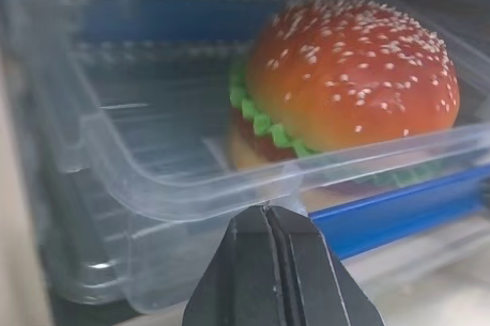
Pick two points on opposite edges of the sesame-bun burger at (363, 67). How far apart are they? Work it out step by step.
Real size ≈ 9.5 cm
Edge pixels: (230, 94), (446, 52)
Apparent size = sqrt((446 - 230)^2 + (94 - 52)^2) = 220 px
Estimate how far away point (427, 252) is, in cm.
17.2
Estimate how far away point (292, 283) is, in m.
0.07
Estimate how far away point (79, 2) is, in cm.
26.1
